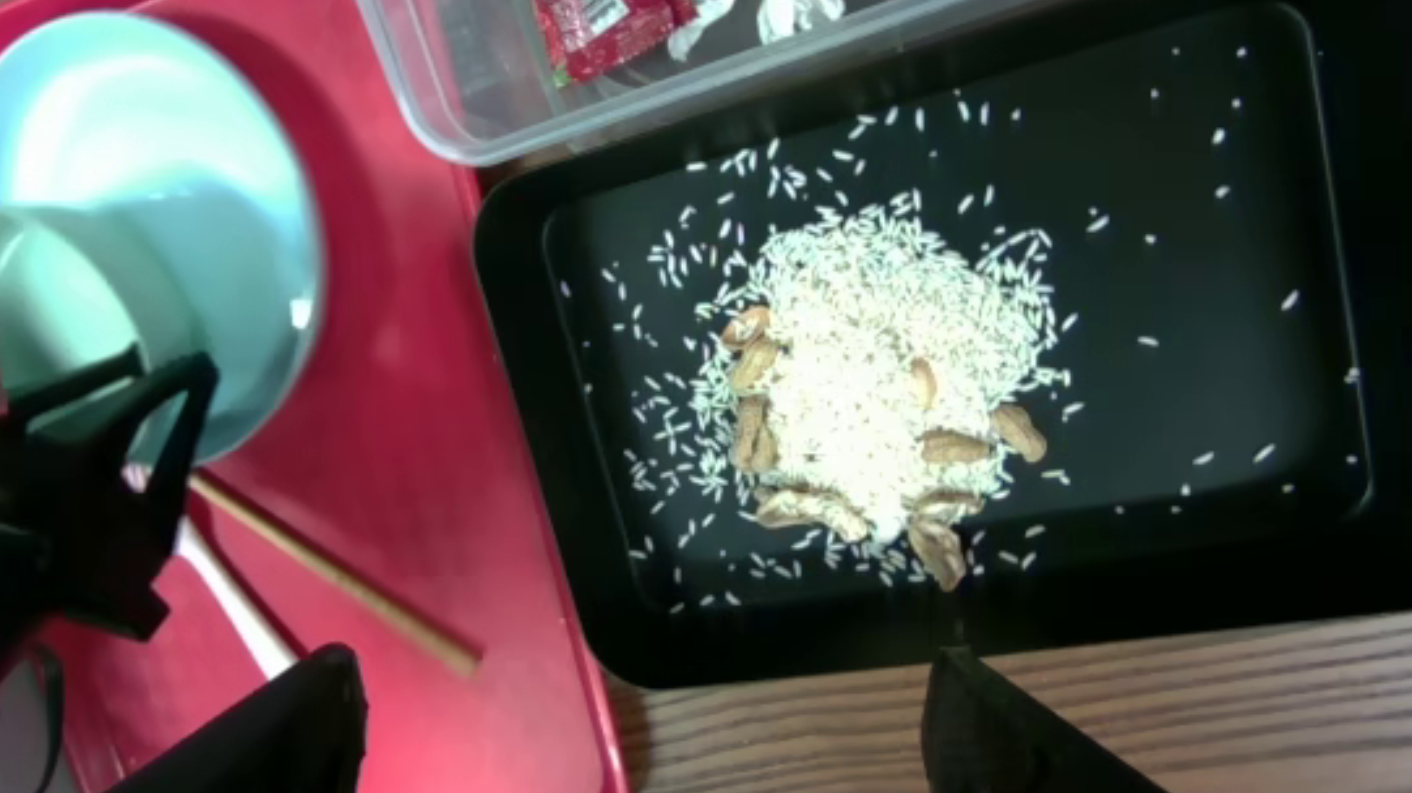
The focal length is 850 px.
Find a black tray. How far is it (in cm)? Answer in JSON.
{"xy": [1280, 37], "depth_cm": 24.6}
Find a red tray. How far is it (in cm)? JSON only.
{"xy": [384, 465], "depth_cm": 35.6}
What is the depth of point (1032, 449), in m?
0.284
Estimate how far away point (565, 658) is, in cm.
35.3
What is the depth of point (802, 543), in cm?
31.5
